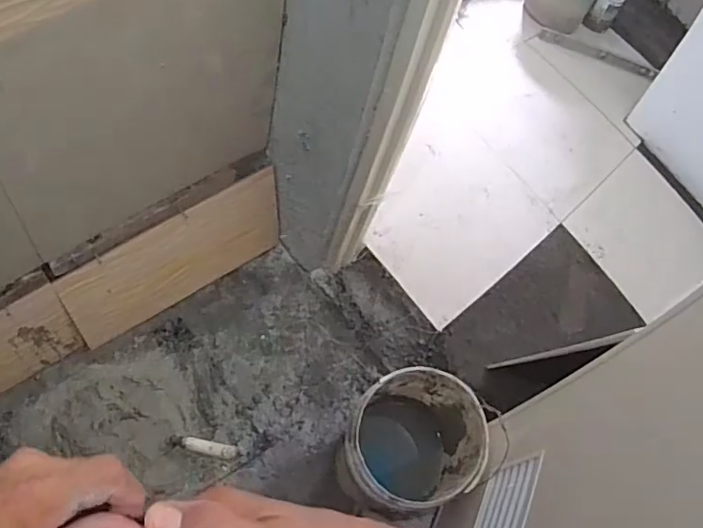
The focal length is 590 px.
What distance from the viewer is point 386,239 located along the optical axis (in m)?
1.652

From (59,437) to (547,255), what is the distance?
58.73 inches

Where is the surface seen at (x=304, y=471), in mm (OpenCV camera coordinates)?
(-104, 523, 1416)

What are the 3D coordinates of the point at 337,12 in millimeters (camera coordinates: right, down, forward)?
(-7, -433, 950)

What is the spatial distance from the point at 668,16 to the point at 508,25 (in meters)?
1.728

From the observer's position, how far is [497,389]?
1.592 meters

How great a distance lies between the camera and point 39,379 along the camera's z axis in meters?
1.358

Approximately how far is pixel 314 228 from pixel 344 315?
0.273 m

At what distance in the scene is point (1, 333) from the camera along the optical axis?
3.879ft

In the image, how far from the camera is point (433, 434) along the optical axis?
1.514m

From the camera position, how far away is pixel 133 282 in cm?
133.6

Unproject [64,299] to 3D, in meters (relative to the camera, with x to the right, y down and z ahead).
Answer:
(-0.667, 0.084, 1.245)

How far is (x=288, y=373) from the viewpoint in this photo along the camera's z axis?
1540mm

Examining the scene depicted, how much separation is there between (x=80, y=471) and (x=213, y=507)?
68mm

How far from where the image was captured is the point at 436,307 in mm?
1601

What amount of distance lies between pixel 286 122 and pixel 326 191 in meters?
0.185

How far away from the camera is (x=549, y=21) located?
7.604 feet
